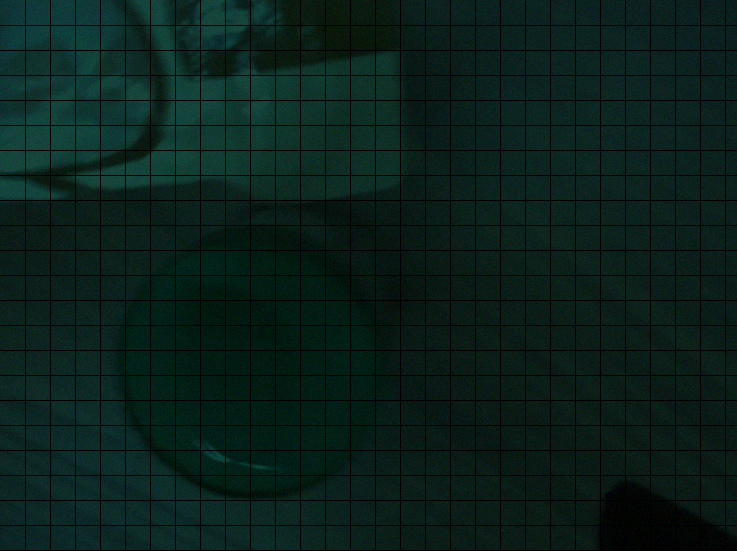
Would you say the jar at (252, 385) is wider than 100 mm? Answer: No
